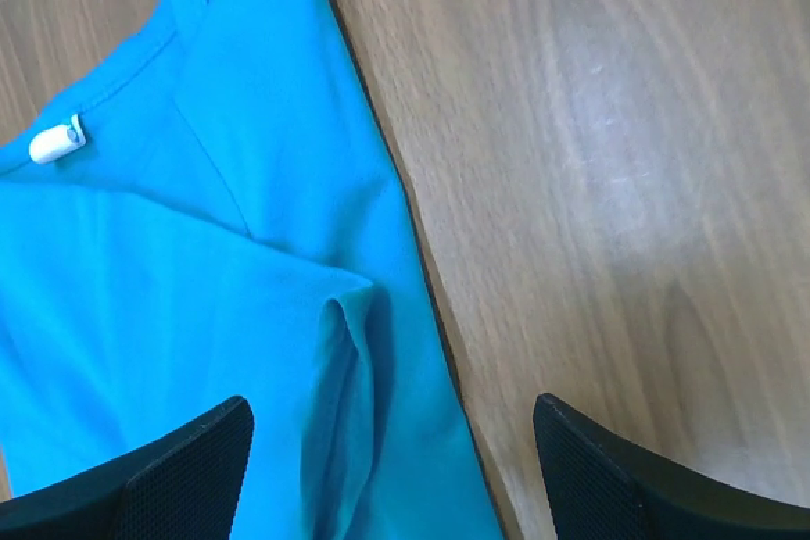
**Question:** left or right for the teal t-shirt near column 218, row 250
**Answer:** Left.

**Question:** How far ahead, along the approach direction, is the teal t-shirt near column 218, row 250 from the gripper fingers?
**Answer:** Approx. 6.6 centimeters.

